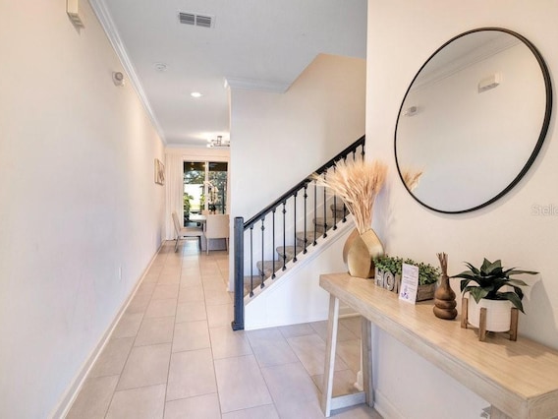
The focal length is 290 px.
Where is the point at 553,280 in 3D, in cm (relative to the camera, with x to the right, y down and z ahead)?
(87, 23, 93)

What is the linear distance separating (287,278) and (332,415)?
1.33 meters

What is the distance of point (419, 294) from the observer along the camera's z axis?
1346mm

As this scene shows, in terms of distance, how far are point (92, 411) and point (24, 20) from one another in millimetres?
2031

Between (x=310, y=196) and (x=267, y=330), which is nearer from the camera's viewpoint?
(x=267, y=330)

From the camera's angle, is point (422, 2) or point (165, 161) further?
point (165, 161)

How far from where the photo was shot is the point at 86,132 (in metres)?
2.03

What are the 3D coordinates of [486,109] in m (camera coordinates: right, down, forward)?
(0.81, -0.39, 1.15)

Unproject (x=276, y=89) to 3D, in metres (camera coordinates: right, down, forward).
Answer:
(-0.03, -1.57, 3.82)

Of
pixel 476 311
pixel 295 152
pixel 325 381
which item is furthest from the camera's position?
pixel 295 152

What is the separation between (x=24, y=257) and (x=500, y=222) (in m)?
1.95

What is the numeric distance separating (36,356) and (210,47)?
2.70 m

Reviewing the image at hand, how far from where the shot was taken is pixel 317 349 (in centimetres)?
242

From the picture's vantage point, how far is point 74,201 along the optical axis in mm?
1807

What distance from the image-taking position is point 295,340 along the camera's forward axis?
8.45 feet

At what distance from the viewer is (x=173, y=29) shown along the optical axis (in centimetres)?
250

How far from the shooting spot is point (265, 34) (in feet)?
8.45

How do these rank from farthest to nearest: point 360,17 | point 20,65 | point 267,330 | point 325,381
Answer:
point 267,330 > point 360,17 > point 325,381 > point 20,65

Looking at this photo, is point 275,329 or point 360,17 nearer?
point 360,17

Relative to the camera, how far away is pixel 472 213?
3.97 feet

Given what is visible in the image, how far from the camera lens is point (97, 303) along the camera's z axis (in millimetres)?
2274

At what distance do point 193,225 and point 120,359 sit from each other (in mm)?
6657

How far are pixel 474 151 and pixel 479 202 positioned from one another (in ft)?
0.68
